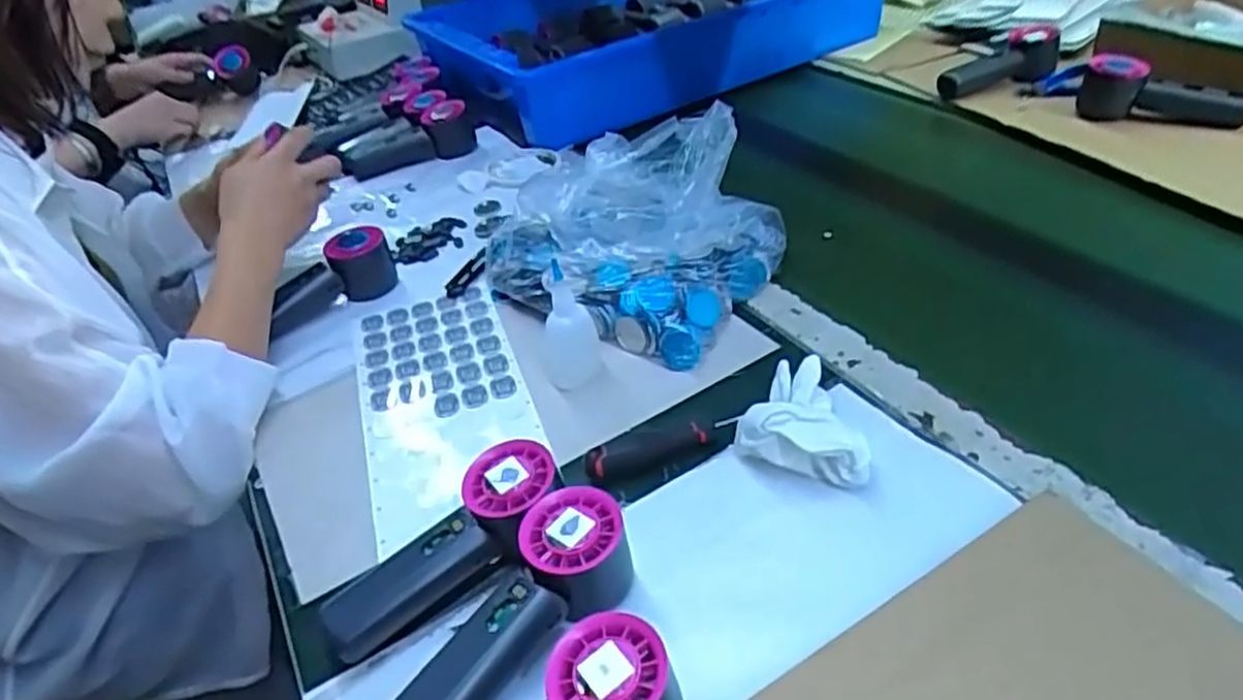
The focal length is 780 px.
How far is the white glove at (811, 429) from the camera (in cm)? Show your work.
Edge pixels: (733, 444), (868, 444)
True size ~ 8.8 cm
Apparent size = 868 - 733 = 135 px
Distance from the camera = focal length * true size / apparent size = 780 * 8.8 / 135 = 50.8 cm
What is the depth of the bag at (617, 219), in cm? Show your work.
Edge pixels: (486, 259), (735, 143)
True size ~ 24.0 cm
Apparent size = sqrt((735 - 486)**2 + (259 - 143)**2) = 275 px
Distance from the camera = focal length * true size / apparent size = 780 * 24.0 / 275 = 68.1 cm
